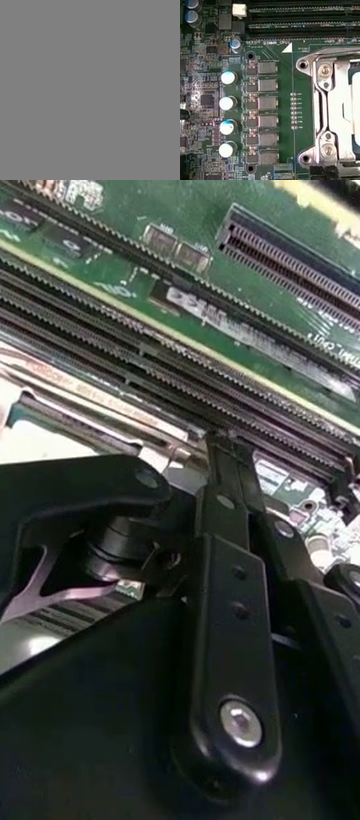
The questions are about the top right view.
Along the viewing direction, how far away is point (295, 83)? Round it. 18 centimeters
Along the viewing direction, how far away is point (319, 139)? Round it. 17 centimeters
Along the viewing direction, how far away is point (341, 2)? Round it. 18 centimeters
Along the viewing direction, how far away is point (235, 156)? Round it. 18 centimeters
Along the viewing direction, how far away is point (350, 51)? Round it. 18 centimeters
